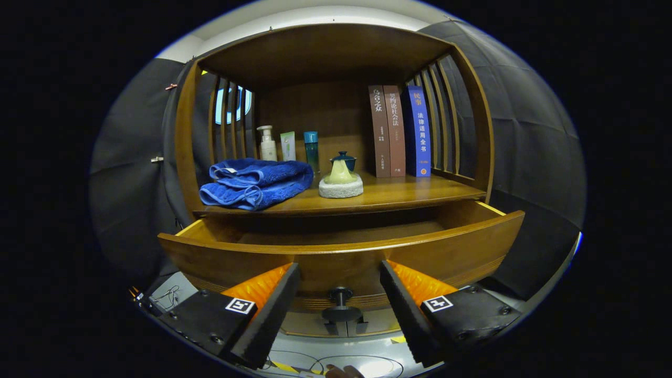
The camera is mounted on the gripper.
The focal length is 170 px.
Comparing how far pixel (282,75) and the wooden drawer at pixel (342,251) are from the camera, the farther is pixel (282,75).
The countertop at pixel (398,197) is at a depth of 24.7 centimetres.
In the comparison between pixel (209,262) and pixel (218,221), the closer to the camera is pixel (209,262).
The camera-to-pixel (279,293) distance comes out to 8.7 centimetres.
